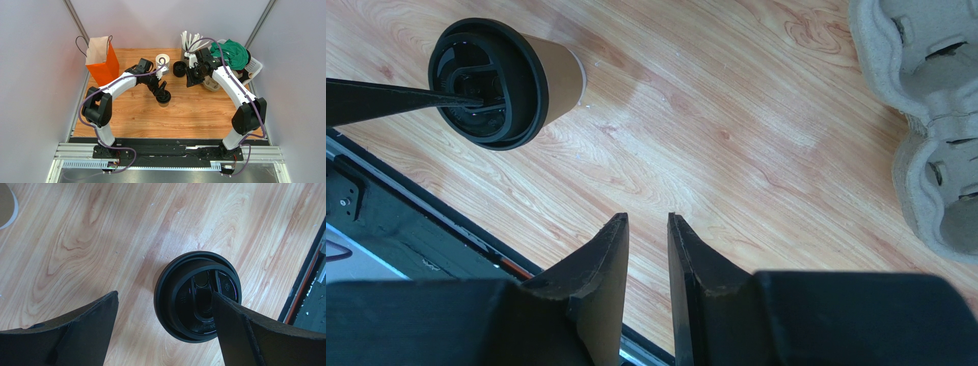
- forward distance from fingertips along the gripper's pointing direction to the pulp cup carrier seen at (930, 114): 3.1 inches.
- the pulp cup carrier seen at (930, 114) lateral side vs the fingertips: Right.
